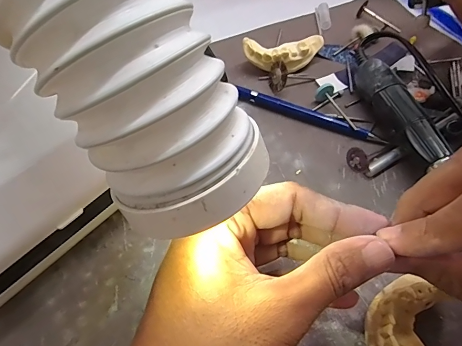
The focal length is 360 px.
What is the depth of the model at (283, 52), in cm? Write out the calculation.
Edges: (242, 47), (323, 44)
Actual span ≈ 6.9 cm
Apparent span = √((323 - 242)² + (47 - 44)²) = 81 px
Depth = focal length × actual span / apparent span = 360 × 6.9 / 81 = 30.7 cm
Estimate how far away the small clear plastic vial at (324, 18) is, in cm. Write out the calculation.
Edges: (321, 3), (327, 29)
Actual span ≈ 2.7 cm
Apparent span = √((327 - 321)² + (29 - 3)²) = 27 px
Depth = focal length × actual span / apparent span = 360 × 2.7 / 27 = 36.0 cm
